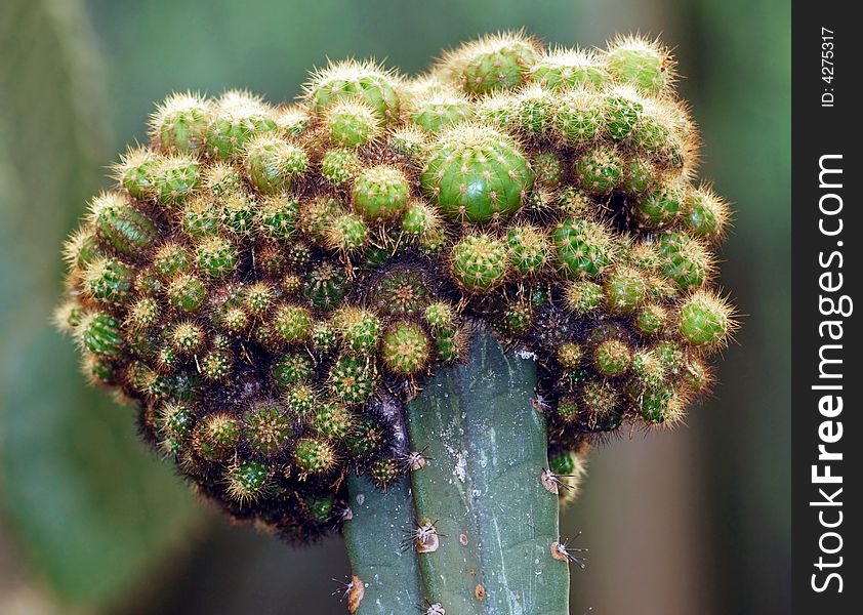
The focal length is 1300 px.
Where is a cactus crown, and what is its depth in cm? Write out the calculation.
Location: (400, 263)
Edge pixels: (67, 330), (717, 197)
Apparent span = sqrt((717 - 67)^2 + (330 - 197)^2) = 663 px
True span ≈ 14.0 cm
Distance from the camera = focal length * true span / apparent span = 1300 * 14.0 / 663 = 27.5 cm
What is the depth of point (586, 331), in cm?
27.5
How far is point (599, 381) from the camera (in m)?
0.275
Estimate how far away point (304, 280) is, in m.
0.273
